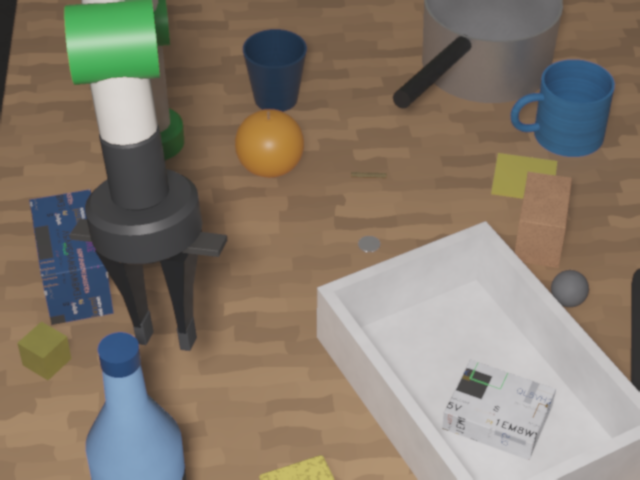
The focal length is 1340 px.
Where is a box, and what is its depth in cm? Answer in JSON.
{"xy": [543, 219], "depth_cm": 142.1}
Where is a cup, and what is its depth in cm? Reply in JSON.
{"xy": [279, 79], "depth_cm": 159.5}
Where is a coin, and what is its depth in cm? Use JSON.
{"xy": [369, 244], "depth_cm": 147.8}
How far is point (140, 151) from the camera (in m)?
0.94
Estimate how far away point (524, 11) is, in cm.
173.2
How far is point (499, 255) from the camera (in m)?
1.37
